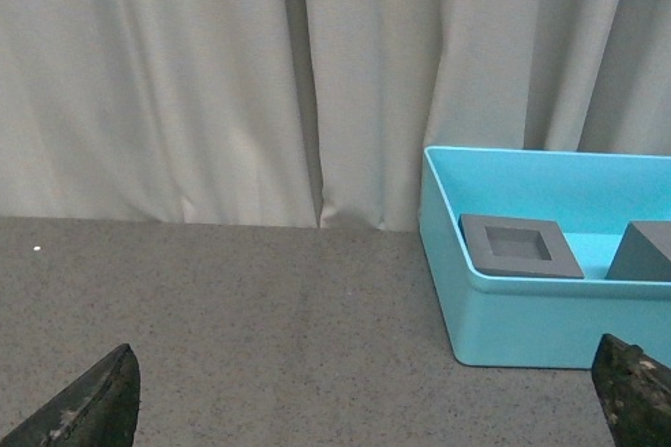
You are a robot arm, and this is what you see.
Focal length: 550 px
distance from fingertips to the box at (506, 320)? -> Estimated at 0.363 m.
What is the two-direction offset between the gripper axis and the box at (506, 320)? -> It's 0.149 m to the right and 0.193 m down.
